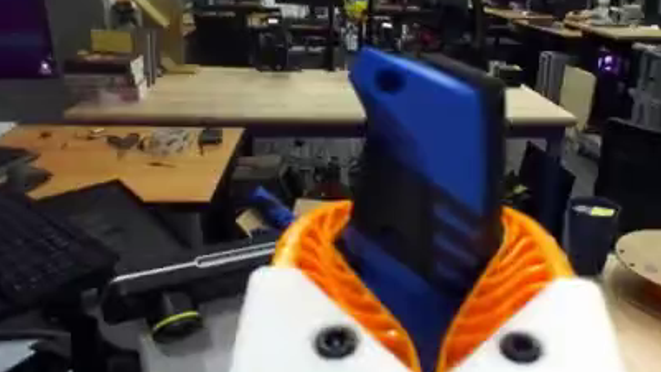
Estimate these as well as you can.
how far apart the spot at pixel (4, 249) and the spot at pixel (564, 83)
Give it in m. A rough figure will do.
roughly 4.08 meters
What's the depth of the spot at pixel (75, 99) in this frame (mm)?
roughly 2533 millimeters
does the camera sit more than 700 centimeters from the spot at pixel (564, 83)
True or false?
false
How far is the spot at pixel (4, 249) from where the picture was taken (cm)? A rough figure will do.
roughly 93 centimeters
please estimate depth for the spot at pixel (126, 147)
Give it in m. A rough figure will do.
roughly 1.88 meters
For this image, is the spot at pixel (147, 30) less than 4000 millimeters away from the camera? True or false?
true
